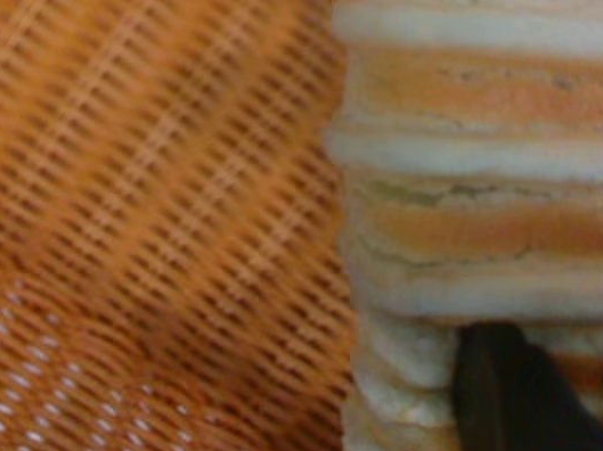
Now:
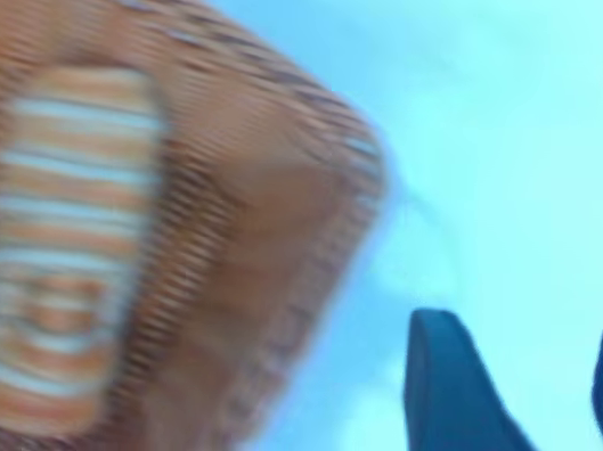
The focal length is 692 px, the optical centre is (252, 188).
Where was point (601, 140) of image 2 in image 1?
out of view
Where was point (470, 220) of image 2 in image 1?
out of view
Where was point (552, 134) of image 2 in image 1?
out of view
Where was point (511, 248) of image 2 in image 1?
out of view
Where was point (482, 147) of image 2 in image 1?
out of view
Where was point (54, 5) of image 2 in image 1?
out of view
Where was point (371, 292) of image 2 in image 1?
out of view
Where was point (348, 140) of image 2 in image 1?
out of view
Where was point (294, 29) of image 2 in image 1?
out of view
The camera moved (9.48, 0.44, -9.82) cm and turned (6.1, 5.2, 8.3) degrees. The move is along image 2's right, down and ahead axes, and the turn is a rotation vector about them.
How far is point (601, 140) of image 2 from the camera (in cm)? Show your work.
In image 1: out of view, so can't triangulate
Depth ≈ 35.8 cm
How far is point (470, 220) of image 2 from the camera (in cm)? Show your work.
In image 1: out of view, so can't triangulate
Depth ≈ 34.6 cm
